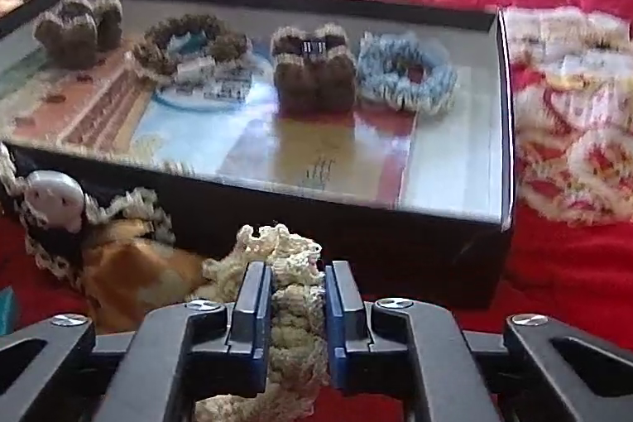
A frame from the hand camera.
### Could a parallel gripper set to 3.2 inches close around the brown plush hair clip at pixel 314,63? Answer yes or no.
yes

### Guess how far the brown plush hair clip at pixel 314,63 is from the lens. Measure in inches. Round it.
12 inches

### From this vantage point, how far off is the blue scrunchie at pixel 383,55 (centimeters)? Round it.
35 centimeters

